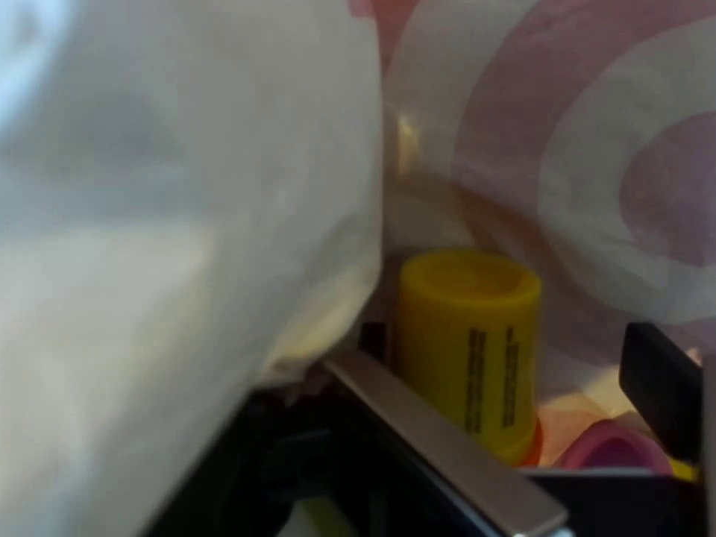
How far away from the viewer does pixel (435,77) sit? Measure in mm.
Roughly 137 mm.
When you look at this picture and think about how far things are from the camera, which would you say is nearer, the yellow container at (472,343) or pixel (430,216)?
The yellow container at (472,343), by the look of it.
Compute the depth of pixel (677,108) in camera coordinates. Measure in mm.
The depth is 128 mm.
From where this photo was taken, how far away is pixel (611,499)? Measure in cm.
Approximately 8.4 cm.
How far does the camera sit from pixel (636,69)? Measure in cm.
It's roughly 12.6 cm from the lens.
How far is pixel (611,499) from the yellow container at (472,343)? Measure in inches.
1.8 in
